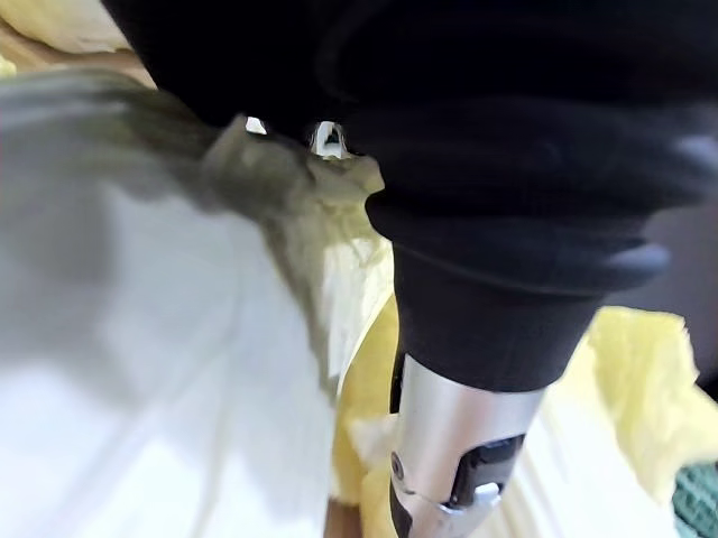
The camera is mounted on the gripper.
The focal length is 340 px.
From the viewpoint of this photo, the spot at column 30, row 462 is 50 millimetres away.
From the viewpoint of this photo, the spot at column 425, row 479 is 96 millimetres away.
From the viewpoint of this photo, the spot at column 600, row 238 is 65 millimetres away.
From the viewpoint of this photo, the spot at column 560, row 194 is 60 millimetres away.
